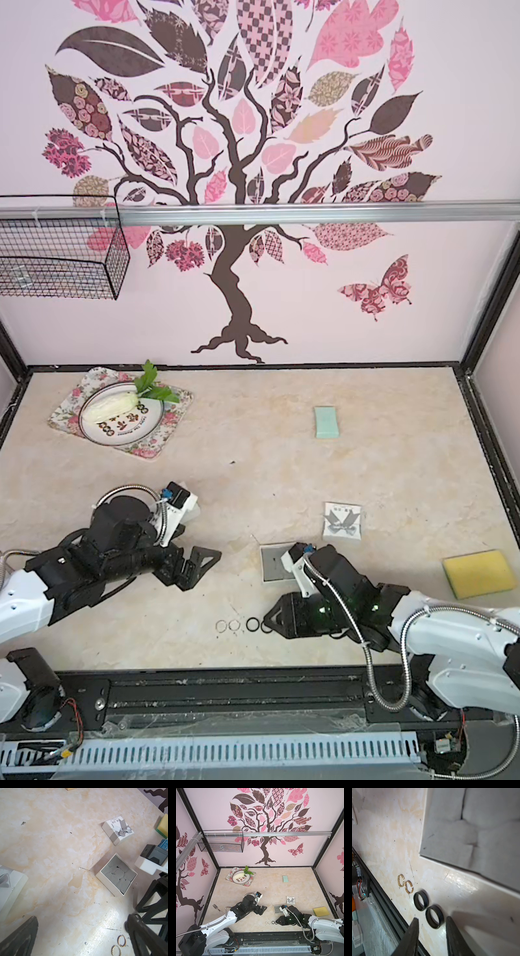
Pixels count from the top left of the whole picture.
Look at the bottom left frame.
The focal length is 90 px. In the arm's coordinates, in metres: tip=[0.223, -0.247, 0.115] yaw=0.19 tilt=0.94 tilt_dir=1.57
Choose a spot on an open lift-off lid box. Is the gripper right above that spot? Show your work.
Open lift-off lid box: at (116, 875)
Spot straight below the gripper: (68, 918)
Error right in the image: about 0.105 m
Error up in the image: about 0.086 m
Image right, in the arm's axes = (cos(yaw), sin(yaw)) = (cos(0.19), sin(0.19)) = (0.982, 0.189)
Image up, in the arm's axes = (-sin(yaw), cos(yaw)) = (-0.189, 0.982)
Move = error right * image right + error up * image up = 0.105 * (0.982, 0.189) + 0.086 * (-0.189, 0.982) = (0.087, 0.104) m
Target = tip + move = (0.223, -0.247) + (0.087, 0.104) = (0.310, -0.143) m
Distance to move = sqrt(0.087^2 + 0.104^2) = 0.136 m
Lined up (within 0.02 m)? 0.136 >= 0.02, so no
